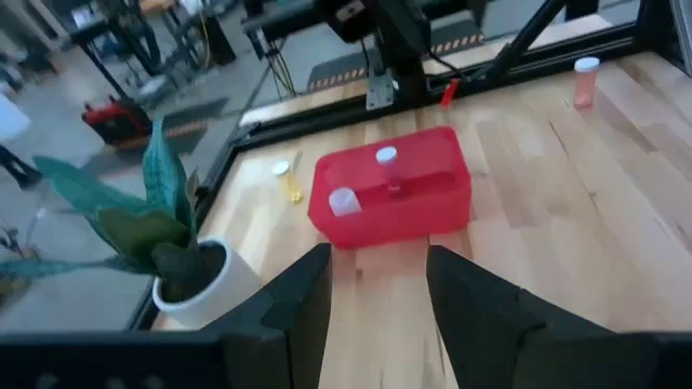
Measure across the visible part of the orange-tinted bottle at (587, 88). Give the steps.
Actual span: about 6.4 cm
Edge pixels: (587, 57), (587, 107)
Apparent span = 107 - 57 = 50 px
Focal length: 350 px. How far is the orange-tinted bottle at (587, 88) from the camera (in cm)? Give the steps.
Distance from the camera = focal length * actual span / apparent span = 350 * 6.4 / 50 = 44.8 cm
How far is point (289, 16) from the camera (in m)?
0.865
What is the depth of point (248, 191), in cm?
59.2
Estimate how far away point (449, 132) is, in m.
0.428
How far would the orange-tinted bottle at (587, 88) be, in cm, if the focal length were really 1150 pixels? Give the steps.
Distance from the camera = focal length * actual span / apparent span = 1150 * 6.4 / 50 = 147.2 cm
